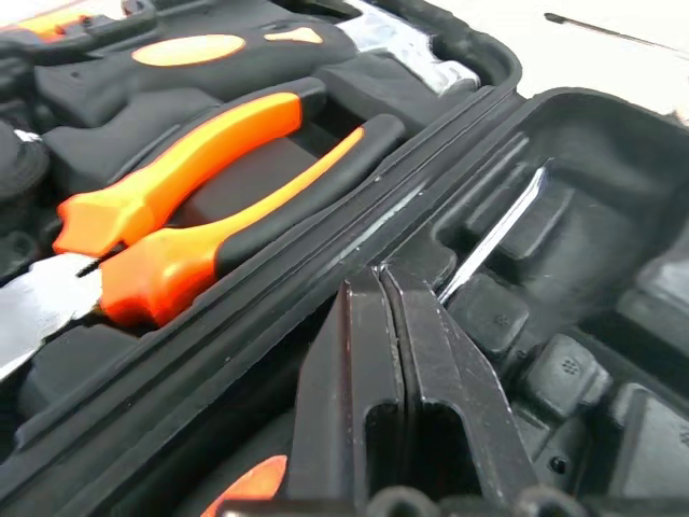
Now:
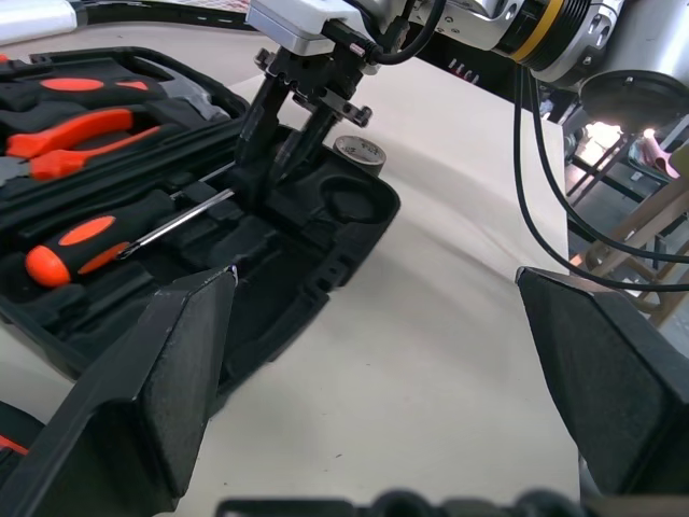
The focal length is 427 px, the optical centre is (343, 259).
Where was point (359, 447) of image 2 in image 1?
out of view
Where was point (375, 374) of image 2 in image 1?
out of view
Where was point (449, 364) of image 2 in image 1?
out of view
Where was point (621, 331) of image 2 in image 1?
on the gripper
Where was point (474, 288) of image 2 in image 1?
out of view
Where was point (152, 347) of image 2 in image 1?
on the gripper
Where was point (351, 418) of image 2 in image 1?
out of view
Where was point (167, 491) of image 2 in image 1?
on the gripper
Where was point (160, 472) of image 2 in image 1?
on the gripper
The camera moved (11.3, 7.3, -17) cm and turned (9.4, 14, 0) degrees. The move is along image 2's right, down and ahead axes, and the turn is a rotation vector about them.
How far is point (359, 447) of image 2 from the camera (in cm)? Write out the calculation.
In image 1: out of view, so can't triangulate
Depth ≈ 20.2 cm
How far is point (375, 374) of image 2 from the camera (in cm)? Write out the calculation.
In image 1: out of view, so can't triangulate
Depth ≈ 23.7 cm
